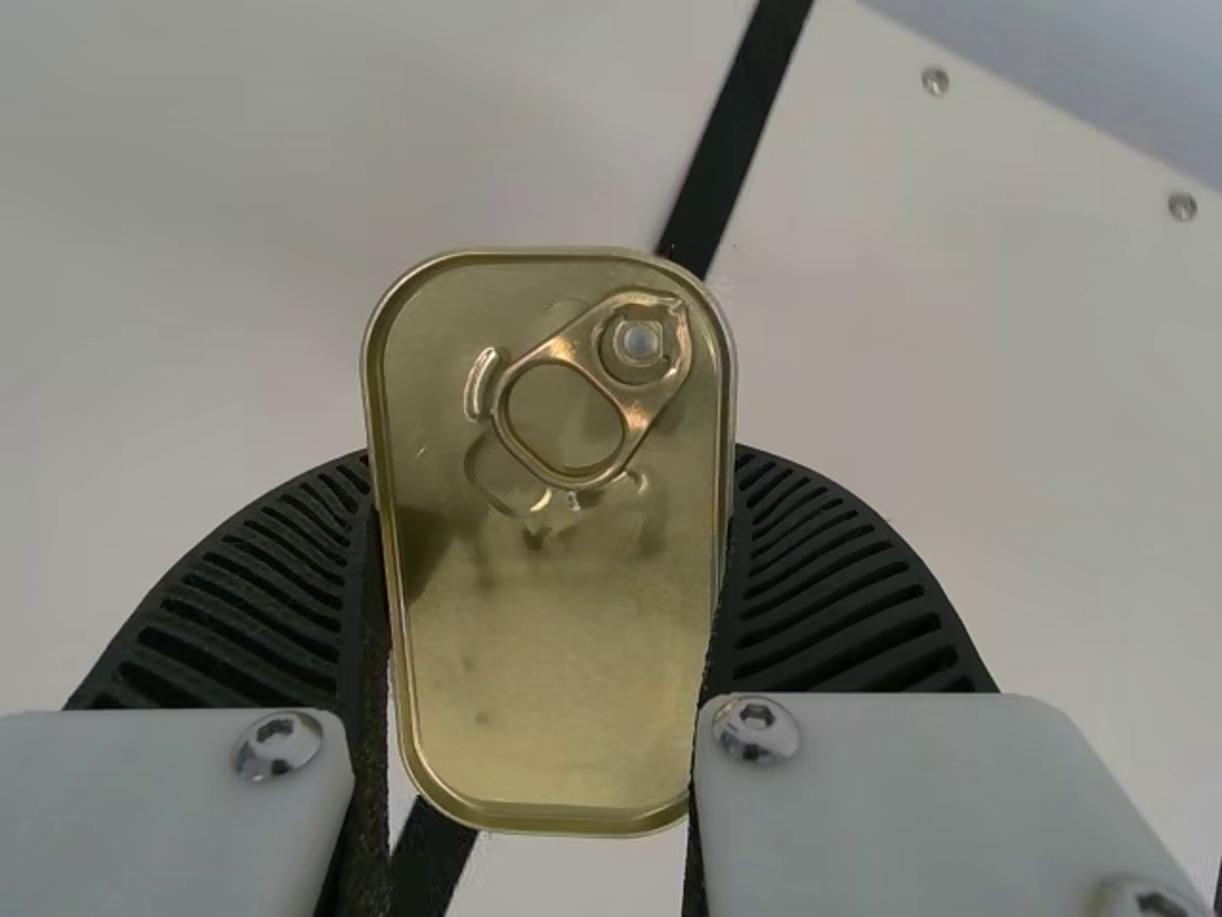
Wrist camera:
In pixel coordinates with the origin at the top-left and y increasing downward, which has the larger y value: the can at 548,386 or the black strip at 718,167? the can
In a depth visualization where nearer surfaces are drawn brighter, which would appear brighter, the black strip at 718,167 or the can at 548,386? the can
